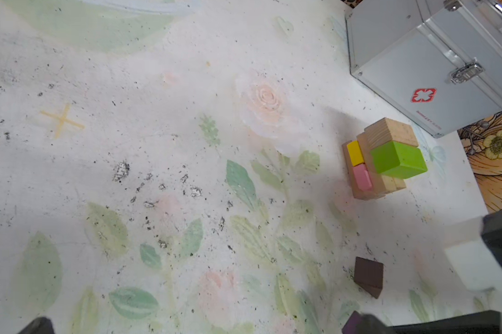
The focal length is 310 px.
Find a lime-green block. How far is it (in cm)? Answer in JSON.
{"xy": [398, 160], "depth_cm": 35.0}
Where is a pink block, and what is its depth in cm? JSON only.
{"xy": [361, 175], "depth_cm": 39.0}
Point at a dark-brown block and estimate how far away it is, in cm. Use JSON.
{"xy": [368, 268], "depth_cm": 35.2}
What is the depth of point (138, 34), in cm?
32.0
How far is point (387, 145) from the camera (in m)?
0.36
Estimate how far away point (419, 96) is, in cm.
53.9
